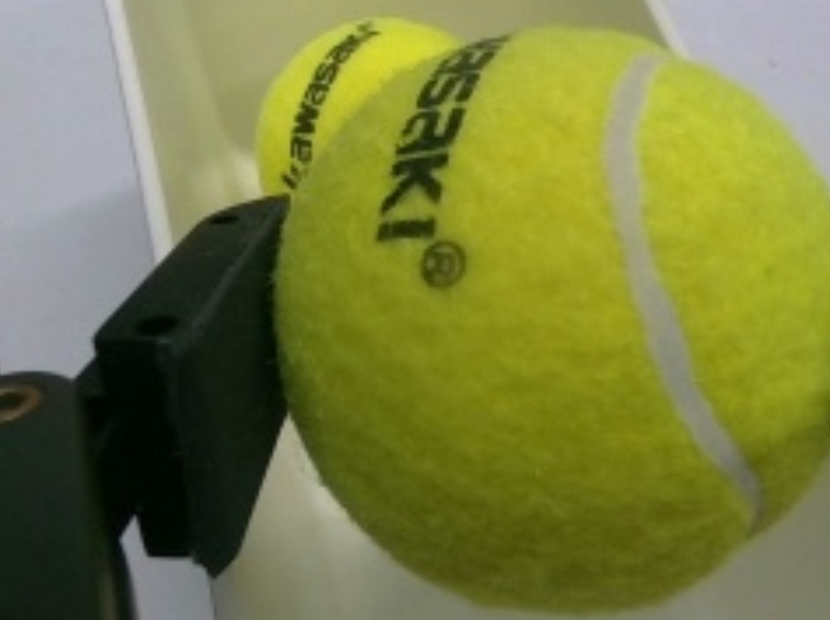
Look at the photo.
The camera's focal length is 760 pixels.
Q: Please work out how wide the tennis ball seen at 569,310 is. [millimetres] Answer in a sentence.
A: From the image, the width of the tennis ball seen at 569,310 is estimated at 64 mm.
